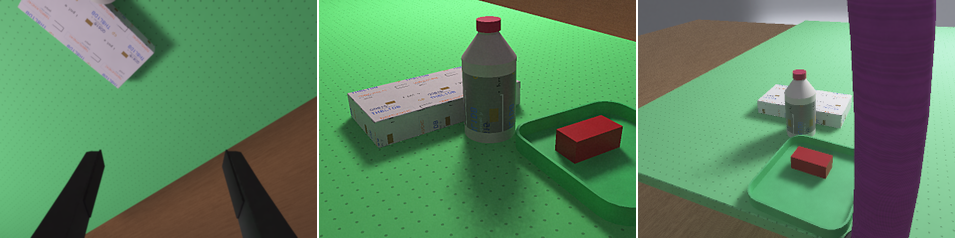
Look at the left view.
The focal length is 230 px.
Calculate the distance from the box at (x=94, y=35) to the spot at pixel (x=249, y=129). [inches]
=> Around 17.3in.
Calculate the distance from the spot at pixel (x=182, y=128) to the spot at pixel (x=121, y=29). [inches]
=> Around 11.6in.
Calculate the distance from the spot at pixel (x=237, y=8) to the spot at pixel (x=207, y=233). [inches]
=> Around 93.2in.
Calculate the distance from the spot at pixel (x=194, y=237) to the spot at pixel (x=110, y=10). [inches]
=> Around 97.7in.
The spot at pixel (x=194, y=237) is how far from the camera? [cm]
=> Around 237.4cm.
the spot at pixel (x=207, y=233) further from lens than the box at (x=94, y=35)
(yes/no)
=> Yes.
